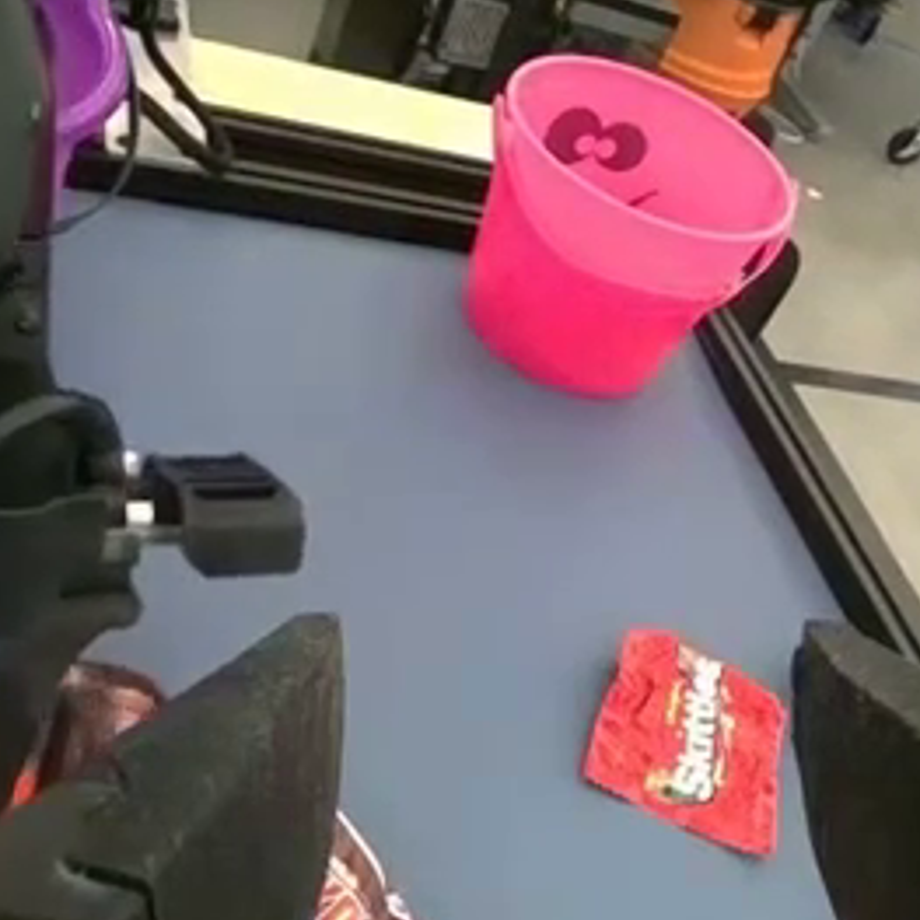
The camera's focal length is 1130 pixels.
**Edge to edge, how wide is the pink basket located at (620, 225)? Round it. Spell it out.**
Thirteen centimetres

**What's the depth to the pink basket located at (620, 225)? Round it. Spell it out.**
Forty-eight centimetres

